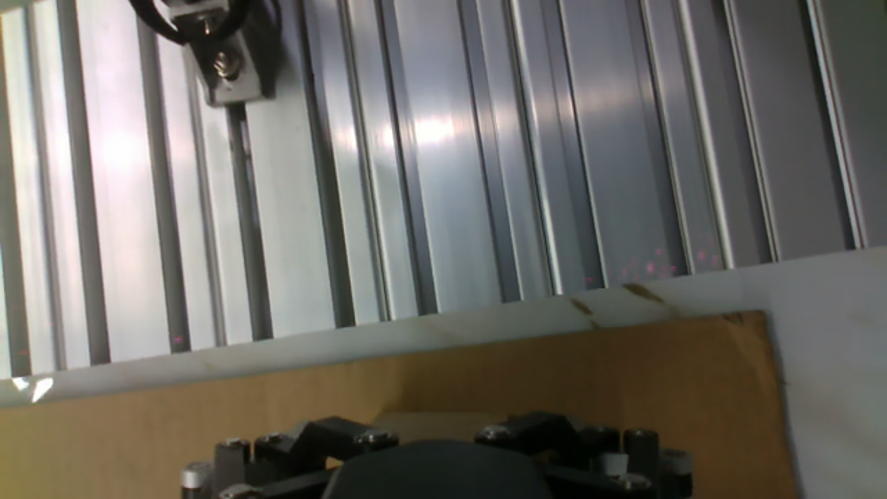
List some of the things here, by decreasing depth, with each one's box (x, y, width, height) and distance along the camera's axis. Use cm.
1. metal bracket: [164, 0, 115, 107]; 30.5 cm
2. brown cardboard sheet: [0, 312, 796, 187]; 22.3 cm

